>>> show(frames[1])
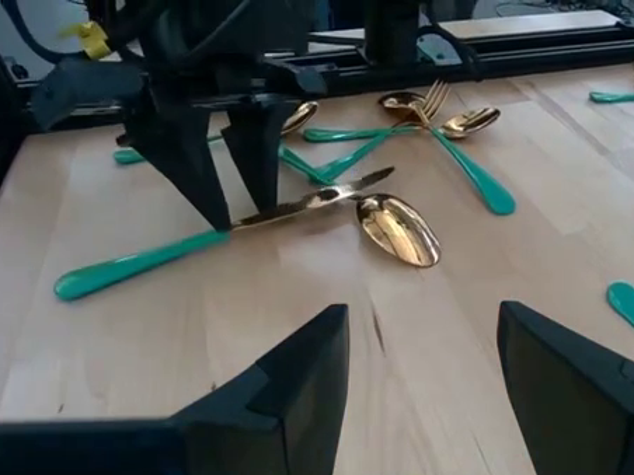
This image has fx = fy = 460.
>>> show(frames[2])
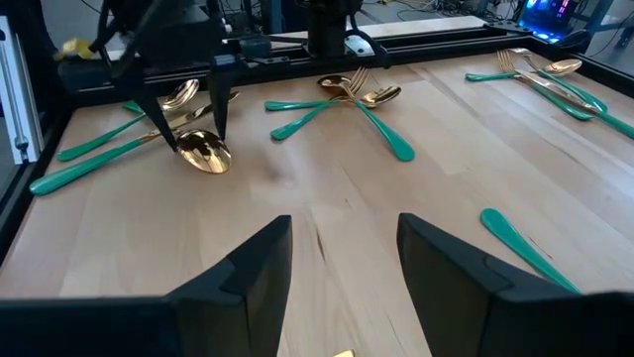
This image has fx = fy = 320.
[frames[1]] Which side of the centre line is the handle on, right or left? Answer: Right.
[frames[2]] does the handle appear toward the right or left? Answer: Left.
